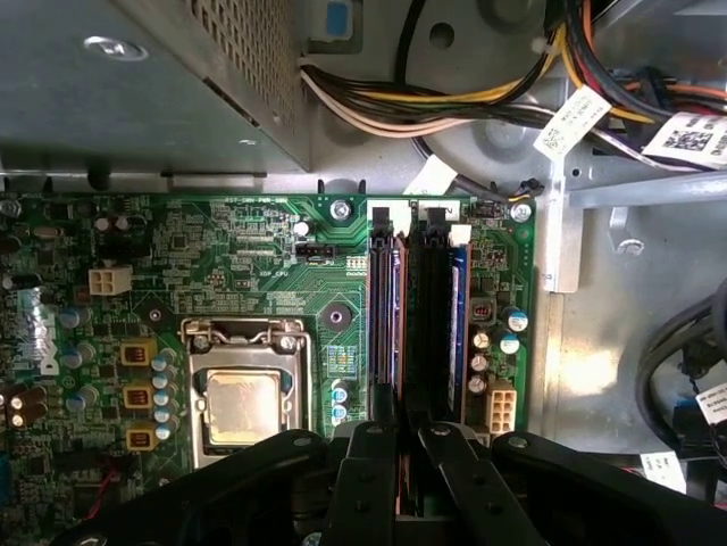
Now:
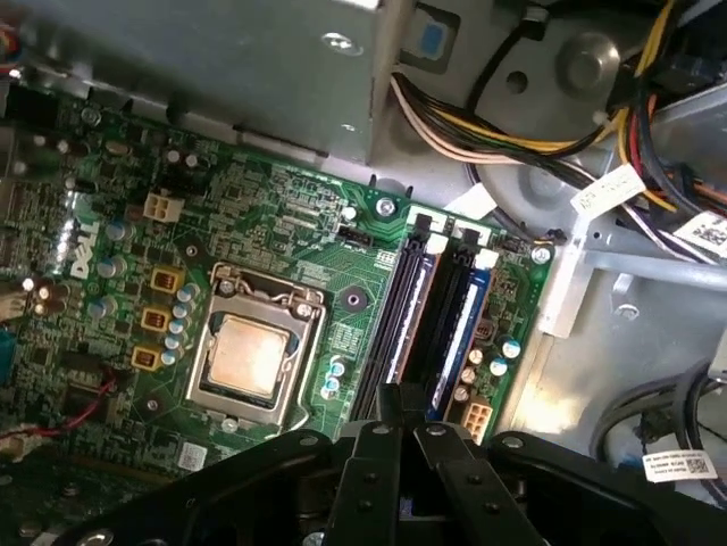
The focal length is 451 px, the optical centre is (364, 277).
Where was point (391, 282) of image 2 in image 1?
[369, 288]
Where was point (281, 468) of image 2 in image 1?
on the gripper
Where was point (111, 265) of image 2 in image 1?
[76, 355]
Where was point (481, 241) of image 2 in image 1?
[451, 217]
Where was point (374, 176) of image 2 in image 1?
[321, 181]
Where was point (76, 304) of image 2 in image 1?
[57, 402]
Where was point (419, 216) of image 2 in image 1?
[375, 210]
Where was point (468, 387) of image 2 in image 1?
[483, 374]
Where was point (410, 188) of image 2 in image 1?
[362, 182]
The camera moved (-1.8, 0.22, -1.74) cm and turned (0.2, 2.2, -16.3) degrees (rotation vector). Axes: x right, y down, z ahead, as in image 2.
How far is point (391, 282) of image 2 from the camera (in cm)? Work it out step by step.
Same point in image 1: (369, 288)
Lens distortion: small
With the camera's turn undone = (369, 288) rotated by (-0.2, -2.2, 16.3) degrees = (348, 288)
Parallax in x = 348 - 391 = -43 px
Pixels from centre = 348 - 364 = -16 px
Depth = (focal length × move right - pixels from centre × move ahead) / parallax = (451 × (-1.8) - (-16) × (-1.74)) / (-43) = (-811.8 - 27.84) / (-43) = -839.64 / (-43) = 19.5 cm
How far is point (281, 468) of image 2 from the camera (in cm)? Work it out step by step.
Same point in image 1: it moves with the camera, so can't triangulate
Estimated depth ≈ 10.0 cm
